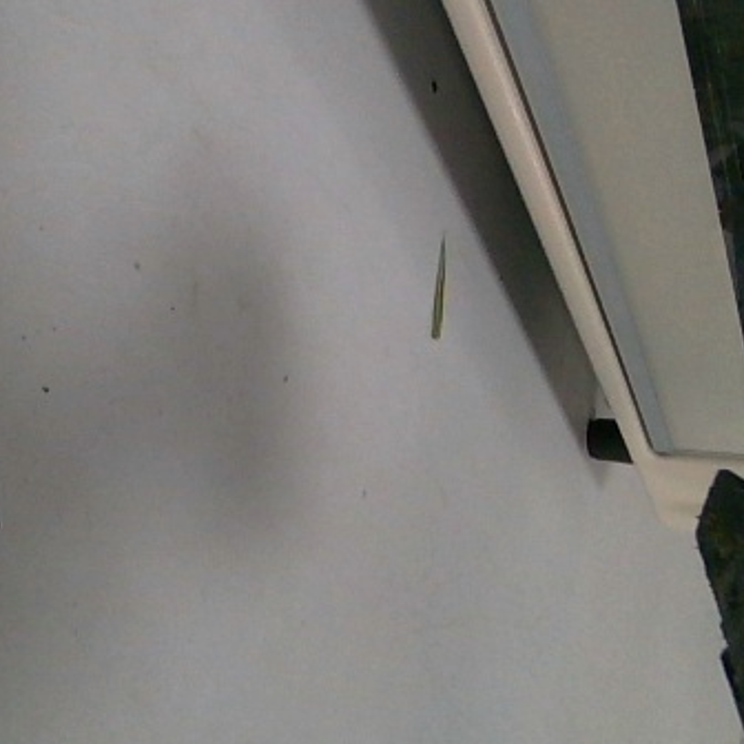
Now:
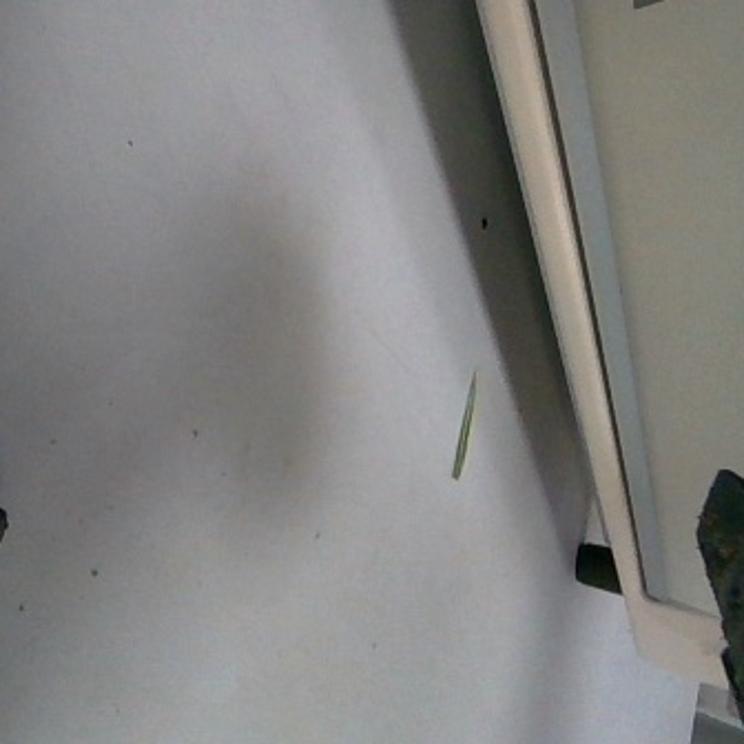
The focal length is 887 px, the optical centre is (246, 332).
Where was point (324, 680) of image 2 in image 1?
[316, 529]
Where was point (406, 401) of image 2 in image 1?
[369, 259]
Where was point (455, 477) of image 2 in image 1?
[434, 337]
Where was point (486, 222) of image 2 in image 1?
[435, 85]
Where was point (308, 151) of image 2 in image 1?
[225, 3]
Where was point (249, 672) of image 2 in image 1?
[231, 512]
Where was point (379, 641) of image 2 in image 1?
[372, 495]
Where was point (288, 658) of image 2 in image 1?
[273, 503]
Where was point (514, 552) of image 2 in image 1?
[514, 420]
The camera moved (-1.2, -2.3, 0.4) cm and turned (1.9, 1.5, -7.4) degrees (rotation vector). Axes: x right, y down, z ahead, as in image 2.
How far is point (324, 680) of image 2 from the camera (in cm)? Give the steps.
Same point in image 1: (316, 529)
Lens distortion: small
Corrected for the turn = (316, 529) rotated by (-1.9, -1.5, 7.4) degrees = (265, 566)
Disparity in y = 566 − 680 = -114 px
Pixels from centre = 566 − 332 = 234 px
Depth = (focal length × move down − pixels from centre × move ahead) ÷ disparity = (887 × (-2.3) − 234 × 0.4) ÷ (-114) = (-2040.1 − 93.6) ÷ (-114) = -2133.7 ÷ (-114) = 18.7 cm
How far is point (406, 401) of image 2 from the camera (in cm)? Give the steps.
Same point in image 1: (369, 259)
Lens distortion: small
Corrected for the turn = (369, 259) rotated by (-1.9, -1.5, 7.4) degrees = (352, 304)
Disparity in y = 304 − 401 = -97 px
Pixels from centre = 304 − 332 = -28 px
Depth = (focal length × move down − pixels from centre × move ahead) ÷ disparity = (887 × (-2.3) − (-28) × 0.4) ÷ (-97) = (-2040.1 − (-11.2)) ÷ (-97) = -2028.9 ÷ (-97) = 20.9 cm
